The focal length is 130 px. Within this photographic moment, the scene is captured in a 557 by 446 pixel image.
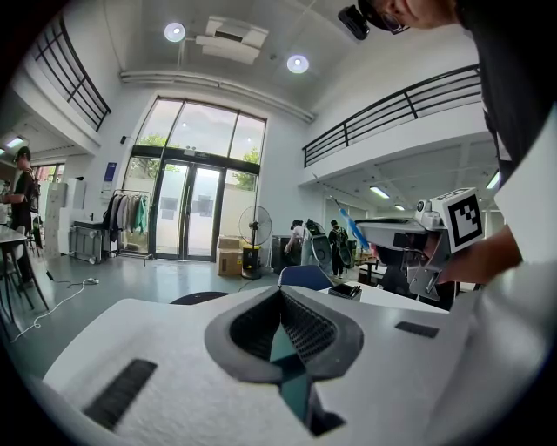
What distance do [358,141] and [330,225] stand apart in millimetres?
3102

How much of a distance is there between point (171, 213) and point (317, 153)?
4.34 metres

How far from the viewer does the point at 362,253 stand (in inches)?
203.63

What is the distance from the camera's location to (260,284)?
229.4cm

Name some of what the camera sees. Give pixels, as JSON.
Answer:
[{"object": "green wall", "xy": [286, 367]}]

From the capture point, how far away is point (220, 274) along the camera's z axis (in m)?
2.42

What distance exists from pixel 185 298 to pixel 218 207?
293.6 centimetres

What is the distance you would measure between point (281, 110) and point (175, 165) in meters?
3.67

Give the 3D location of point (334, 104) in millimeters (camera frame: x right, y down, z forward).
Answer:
(1664, -3459, 2948)

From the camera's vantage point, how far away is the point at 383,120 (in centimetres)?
181.0

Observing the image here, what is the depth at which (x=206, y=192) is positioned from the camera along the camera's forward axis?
3.06 m

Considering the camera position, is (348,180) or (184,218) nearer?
(184,218)

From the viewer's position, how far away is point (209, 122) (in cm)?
301.4

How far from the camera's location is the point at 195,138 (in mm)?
2872

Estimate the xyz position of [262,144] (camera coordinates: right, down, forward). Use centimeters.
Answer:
(-49.8, -241.4, 373.1)

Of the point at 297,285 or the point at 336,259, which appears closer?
the point at 297,285

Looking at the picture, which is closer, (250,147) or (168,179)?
(168,179)

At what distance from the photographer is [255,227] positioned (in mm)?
2729
